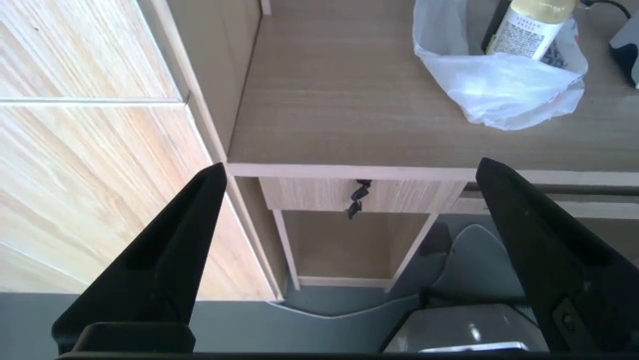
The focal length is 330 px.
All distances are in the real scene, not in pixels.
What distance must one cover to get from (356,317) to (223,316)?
0.404 m

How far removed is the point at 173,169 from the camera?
411mm

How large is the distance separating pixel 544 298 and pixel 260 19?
61.2 centimetres

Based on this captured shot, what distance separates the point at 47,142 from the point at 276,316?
799 mm

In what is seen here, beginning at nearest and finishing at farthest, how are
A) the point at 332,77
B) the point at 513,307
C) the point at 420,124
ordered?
the point at 420,124 → the point at 332,77 → the point at 513,307

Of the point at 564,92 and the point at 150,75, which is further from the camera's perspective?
the point at 564,92

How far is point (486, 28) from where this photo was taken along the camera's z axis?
559 mm

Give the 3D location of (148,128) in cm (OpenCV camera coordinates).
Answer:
(-17.6, -6.3, 34.8)

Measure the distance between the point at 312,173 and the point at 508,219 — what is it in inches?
12.90

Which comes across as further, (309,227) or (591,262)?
(309,227)

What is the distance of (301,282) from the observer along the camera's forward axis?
39.77 inches

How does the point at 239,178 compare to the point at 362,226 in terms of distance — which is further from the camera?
the point at 362,226

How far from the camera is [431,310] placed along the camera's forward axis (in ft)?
3.244

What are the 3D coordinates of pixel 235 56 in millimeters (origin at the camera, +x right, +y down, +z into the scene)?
(-110, -177, 447)

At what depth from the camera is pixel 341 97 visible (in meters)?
0.481

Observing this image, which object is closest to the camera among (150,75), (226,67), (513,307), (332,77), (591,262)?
(591,262)

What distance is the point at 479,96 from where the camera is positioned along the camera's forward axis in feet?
1.373

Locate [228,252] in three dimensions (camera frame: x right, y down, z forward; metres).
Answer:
(-0.170, 0.121, 0.642)

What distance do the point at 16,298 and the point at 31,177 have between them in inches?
36.61

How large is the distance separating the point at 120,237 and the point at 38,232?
0.132 m

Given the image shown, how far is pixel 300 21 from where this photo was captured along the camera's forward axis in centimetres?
58.8

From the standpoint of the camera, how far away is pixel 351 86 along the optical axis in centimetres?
49.3

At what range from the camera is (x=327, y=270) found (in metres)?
0.961
